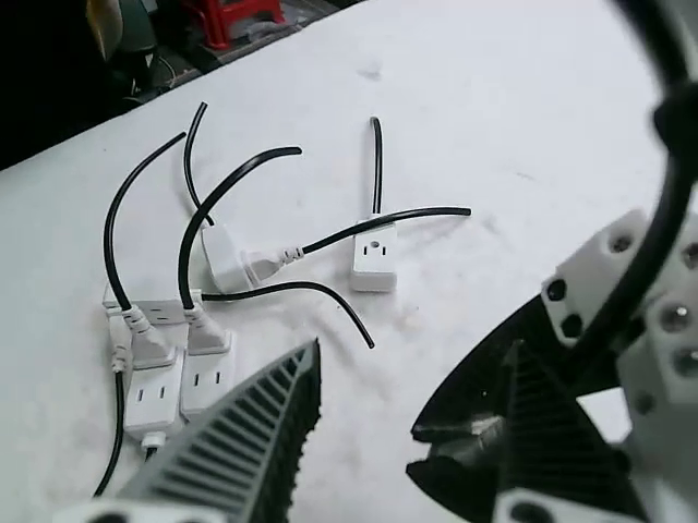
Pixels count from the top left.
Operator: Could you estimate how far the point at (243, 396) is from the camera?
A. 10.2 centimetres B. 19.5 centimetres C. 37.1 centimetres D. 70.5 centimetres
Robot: A. 10.2 centimetres
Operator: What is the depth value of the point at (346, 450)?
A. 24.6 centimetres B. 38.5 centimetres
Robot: A. 24.6 centimetres
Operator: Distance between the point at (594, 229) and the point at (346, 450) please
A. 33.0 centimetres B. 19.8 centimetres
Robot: B. 19.8 centimetres
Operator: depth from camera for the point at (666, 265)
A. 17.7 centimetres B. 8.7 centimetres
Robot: B. 8.7 centimetres
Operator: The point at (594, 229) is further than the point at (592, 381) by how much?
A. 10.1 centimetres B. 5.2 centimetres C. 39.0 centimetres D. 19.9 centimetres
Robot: D. 19.9 centimetres
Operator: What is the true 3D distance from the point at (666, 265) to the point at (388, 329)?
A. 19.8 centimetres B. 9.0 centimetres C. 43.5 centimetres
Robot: A. 19.8 centimetres
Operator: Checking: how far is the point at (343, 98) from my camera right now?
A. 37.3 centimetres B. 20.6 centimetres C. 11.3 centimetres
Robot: A. 37.3 centimetres
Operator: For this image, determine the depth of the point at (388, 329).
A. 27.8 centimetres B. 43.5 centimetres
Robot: A. 27.8 centimetres
